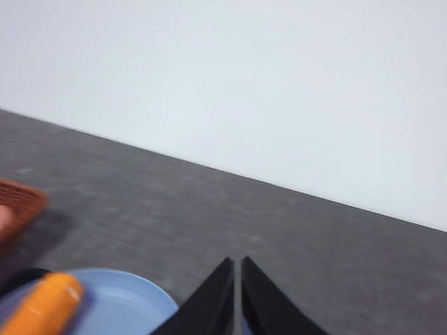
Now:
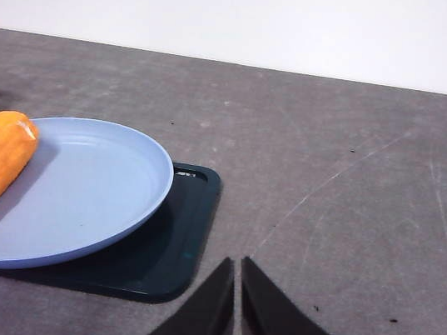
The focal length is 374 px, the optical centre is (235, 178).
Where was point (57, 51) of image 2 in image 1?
[116, 162]
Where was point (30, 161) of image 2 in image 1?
[72, 314]
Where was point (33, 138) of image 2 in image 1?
[77, 298]
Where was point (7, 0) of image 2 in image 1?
[82, 109]
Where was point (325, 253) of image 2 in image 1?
out of view
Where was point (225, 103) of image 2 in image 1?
[254, 239]
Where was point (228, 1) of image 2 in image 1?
[270, 133]
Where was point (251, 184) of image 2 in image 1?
out of view
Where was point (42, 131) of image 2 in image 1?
[87, 281]
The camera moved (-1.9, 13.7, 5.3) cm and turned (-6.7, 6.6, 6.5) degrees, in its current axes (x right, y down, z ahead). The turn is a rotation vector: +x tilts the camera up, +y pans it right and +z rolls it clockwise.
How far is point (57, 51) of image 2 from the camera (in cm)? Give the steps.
In image 1: (116, 162)
Lens distortion: small
Without the rotation = (116, 162) rotated by (6.7, -6.6, -6.5) degrees = (61, 133)
Parallax in y = 133 - 51 = 82 px
Pixels from centre = 133 - 178 = -45 px
Depth = (focal length * move down - pixels from centre * move ahead) / parallax = (374 * 13.7 - (-45) * 5.3) / 82 = (5123.8 - (-238.5)) / 82 = 5362.3 / 82 = 65.4 cm
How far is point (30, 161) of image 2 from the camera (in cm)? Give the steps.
In image 1: (72, 314)
Lens distortion: small
Without the rotation = (72, 314) rotated by (6.7, -6.6, -6.5) degrees = (40, 292)
Parallax in y = 292 - 161 = 131 px
Pixels from centre = 292 - 178 = 114 px
Depth = (focal length * move down - pixels from centre * move ahead) / parallax = (374 * 13.7 - 114 * 5.3) / 131 = (5123.8 - 604.2) / 131 = 4519.6 / 131 = 34.5 cm
